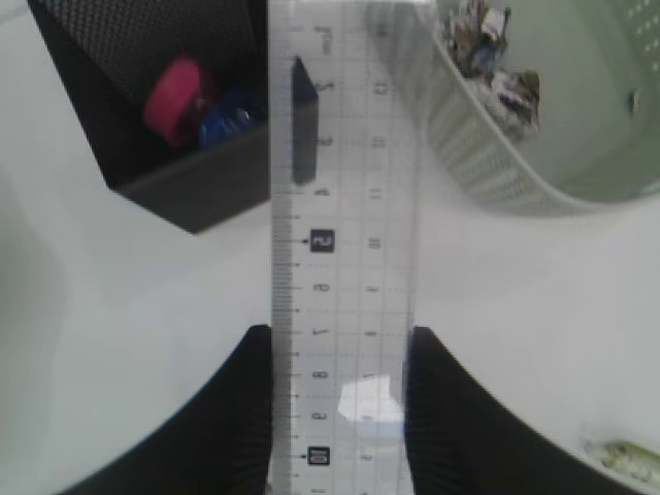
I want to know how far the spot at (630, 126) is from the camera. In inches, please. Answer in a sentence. The spot at (630, 126) appears at a camera distance of 10.8 in.
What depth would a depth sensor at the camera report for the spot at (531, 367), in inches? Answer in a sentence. The spot at (531, 367) lies at roughly 10.3 in from the camera.
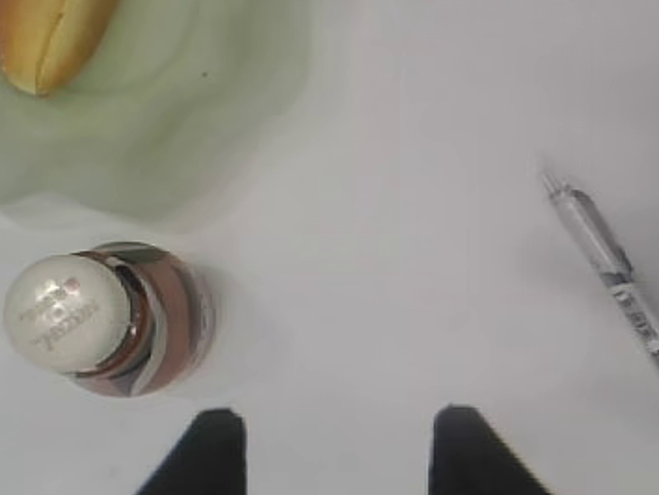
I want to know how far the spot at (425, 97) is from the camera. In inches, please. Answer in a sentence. The spot at (425, 97) appears at a camera distance of 16.8 in.
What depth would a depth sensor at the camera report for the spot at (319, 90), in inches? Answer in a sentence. The spot at (319, 90) lies at roughly 16.7 in from the camera.
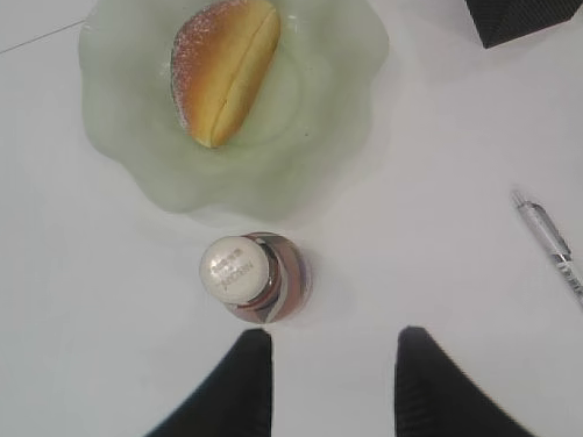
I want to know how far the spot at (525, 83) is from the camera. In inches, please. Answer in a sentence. The spot at (525, 83) appears at a camera distance of 17.1 in.
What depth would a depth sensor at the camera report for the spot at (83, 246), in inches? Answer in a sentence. The spot at (83, 246) lies at roughly 17.8 in from the camera.
